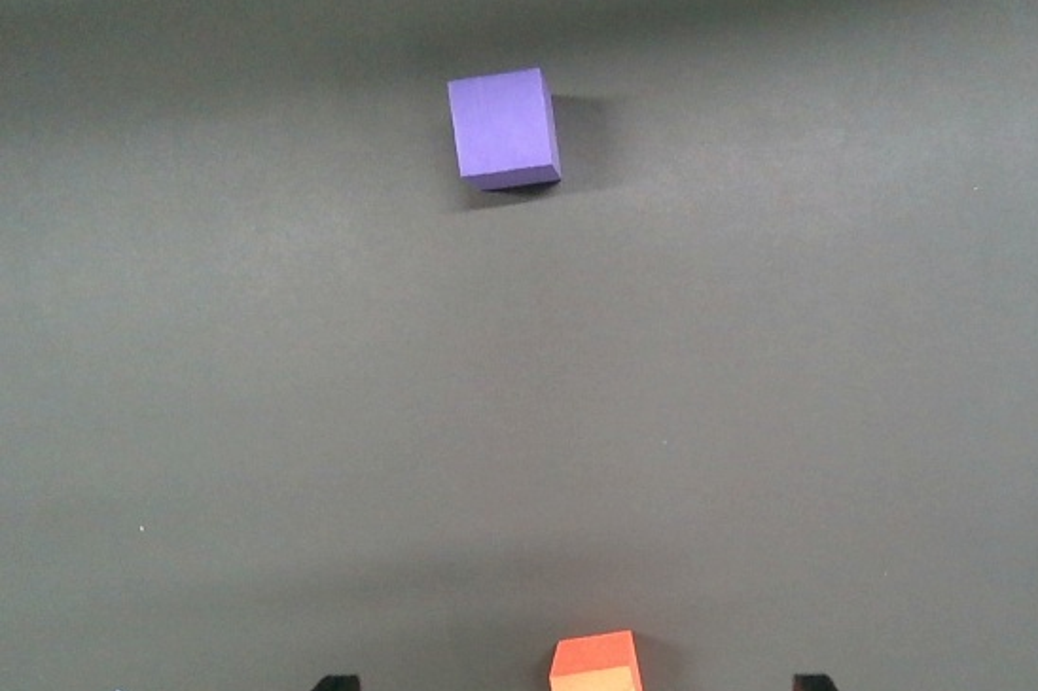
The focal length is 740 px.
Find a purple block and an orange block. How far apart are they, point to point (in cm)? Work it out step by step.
Purple block: pixel (502, 116), depth: about 47.2 cm
Orange block: pixel (595, 671), depth: about 53.5 cm
Offset across the image: about 38.3 cm
Depth offset = 53.5 - 47.2 = 6.3 cm
Total distance = sqrt(offset across the image^2 + depth offset^2) = sqrt(38.3^2 + 6.3^2) = 38.8 cm
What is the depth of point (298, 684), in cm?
61.7
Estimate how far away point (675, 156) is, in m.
0.53
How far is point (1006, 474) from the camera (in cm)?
55.4
